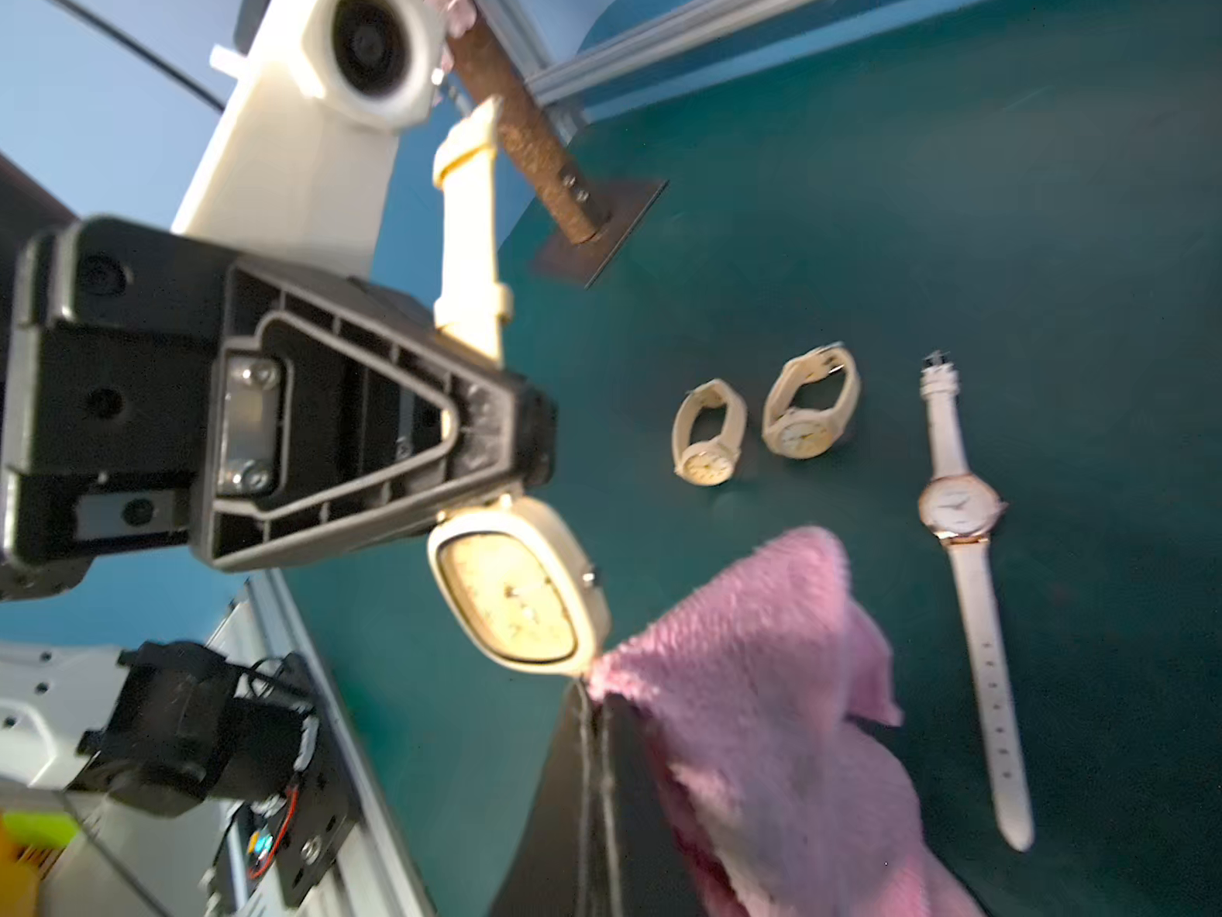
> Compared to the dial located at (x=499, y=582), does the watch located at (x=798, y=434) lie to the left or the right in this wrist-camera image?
right
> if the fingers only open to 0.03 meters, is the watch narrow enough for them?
no
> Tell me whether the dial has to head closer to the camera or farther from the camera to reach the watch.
farther
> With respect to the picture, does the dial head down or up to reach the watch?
up
